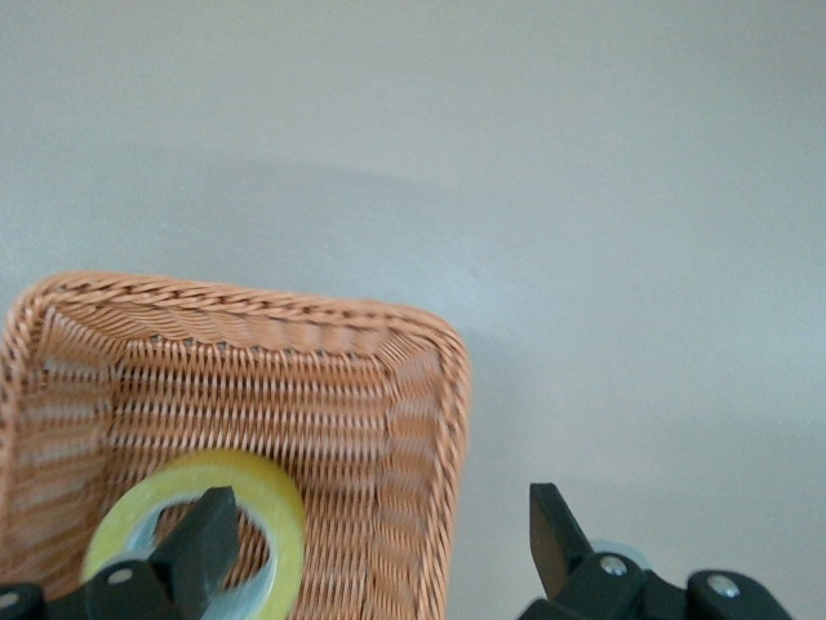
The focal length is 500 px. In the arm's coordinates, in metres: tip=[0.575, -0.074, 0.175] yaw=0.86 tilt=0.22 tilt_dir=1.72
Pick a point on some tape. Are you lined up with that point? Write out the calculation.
Tape: at (279, 497)
Where the gripper would land: (362, 417)
Error right in the picture ≈ -0.049 m
Error up in the picture ≈ -0.040 m
Picture right, in the arm's axes = (cos(yaw), sin(yaw)) = (cos(0.86), sin(0.86)) = (0.652, 0.758)
Picture up, in the arm's axes = (-sin(yaw), cos(yaw)) = (-0.758, 0.652)
Move = error right × picture right + error up × picture up = -0.049 × (0.652, 0.758) + (-0.040) × (-0.758, 0.652) = (-0.002, -0.063) m
Target = tip + move = (0.575, -0.074) + (-0.002, -0.063) = (0.573, -0.137) m
Length of the move = √((-0.002)² + (-0.063)²) = 0.063 m
Lined up (within 0.02 m)? 0.063 ≥ 0.02, so no
